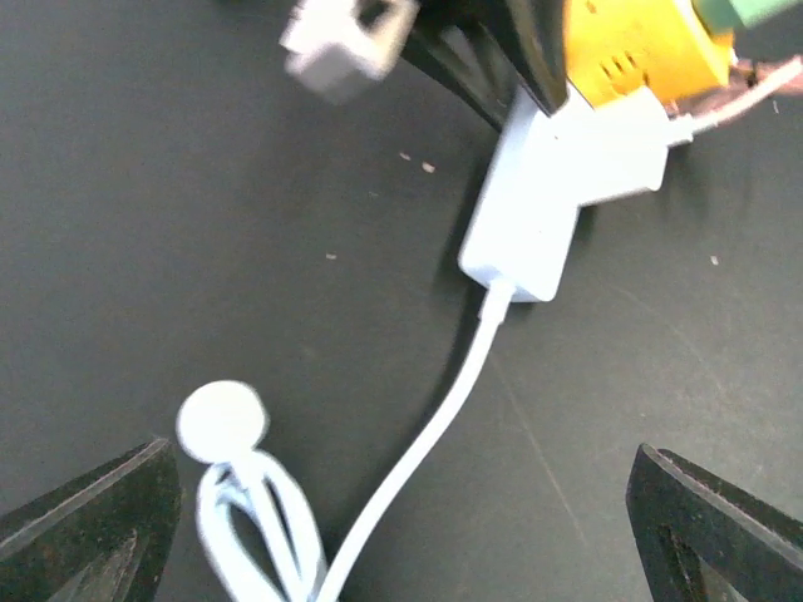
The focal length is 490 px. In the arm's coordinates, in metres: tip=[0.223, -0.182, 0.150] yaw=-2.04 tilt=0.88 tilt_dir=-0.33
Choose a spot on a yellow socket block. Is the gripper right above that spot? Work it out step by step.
Yellow socket block: pixel (625, 44)
Where the gripper would land: (461, 503)
Offset right in the image ≈ 0.087 m
Offset up in the image ≈ 0.189 m
Image right, in the arm's axes = (cos(yaw), sin(yaw)) = (cos(-2.04), sin(-2.04)) = (-0.452, -0.892)
Image up, in the arm's axes = (-sin(yaw), cos(yaw)) = (0.892, -0.452)
Move = offset right × image right + offset up × image up = 0.087 × (-0.452, -0.892) + 0.189 × (0.892, -0.452) = (0.129, -0.163) m
Target = tip + move = (0.223, -0.182) + (0.129, -0.163) = (0.352, -0.345) m
Length of the move = √(0.129² + (-0.163)²) = 0.208 m
Lined up (within 0.02 m)? 0.208 ≥ 0.02, so no
